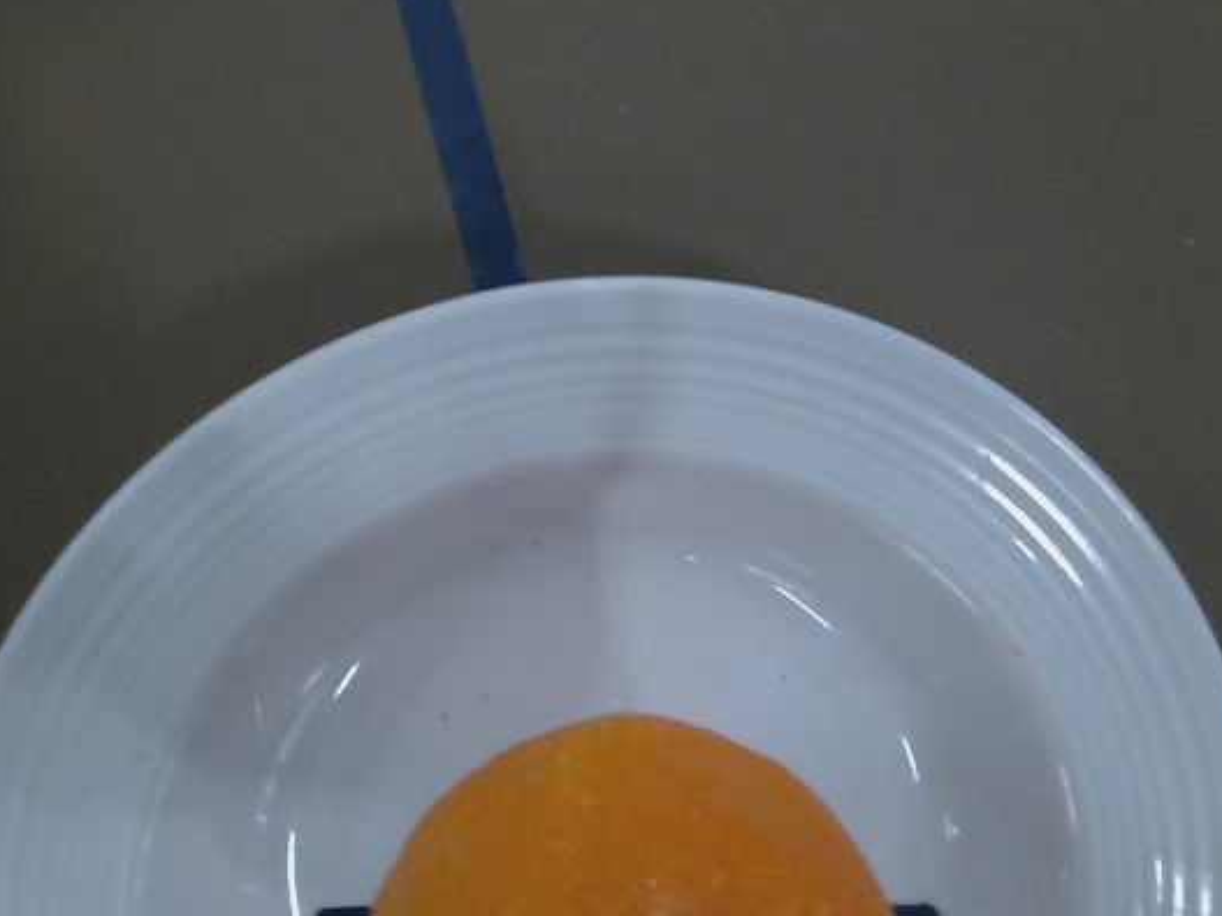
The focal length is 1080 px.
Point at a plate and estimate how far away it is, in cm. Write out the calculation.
Pixel: (515, 511)
Edges: (33, 597), (1190, 597)
Size in the image = 1190 - 33 = 1157 px
Real size ≈ 19.7 cm
Depth = focal length × real size / size in the image = 1080 × 19.7 / 1157 = 18.4 cm
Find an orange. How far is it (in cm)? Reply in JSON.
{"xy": [615, 812], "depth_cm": 13.9}
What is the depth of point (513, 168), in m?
0.205
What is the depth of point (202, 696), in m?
0.182
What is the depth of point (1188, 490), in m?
0.219
